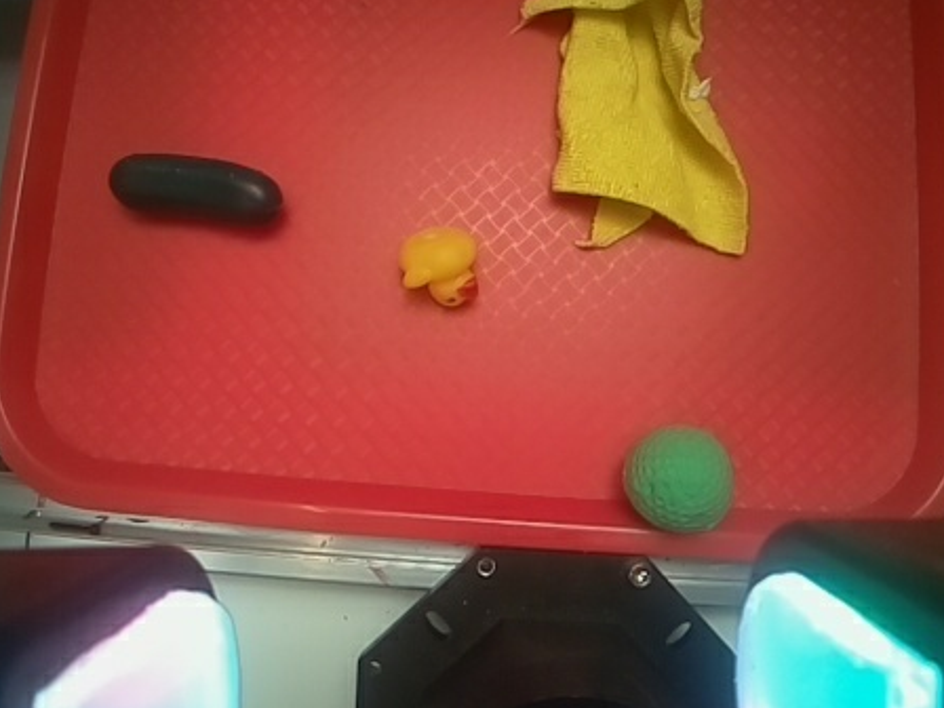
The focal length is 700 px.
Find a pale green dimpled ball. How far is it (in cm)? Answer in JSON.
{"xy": [679, 479], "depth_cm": 26.4}
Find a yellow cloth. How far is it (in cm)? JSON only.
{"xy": [643, 89], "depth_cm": 30.3}
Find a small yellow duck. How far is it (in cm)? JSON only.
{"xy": [439, 264], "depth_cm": 28.7}
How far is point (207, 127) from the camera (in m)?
0.307
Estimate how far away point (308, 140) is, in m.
0.306
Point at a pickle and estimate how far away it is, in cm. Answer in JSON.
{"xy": [197, 190], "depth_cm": 28.5}
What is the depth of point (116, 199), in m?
0.293
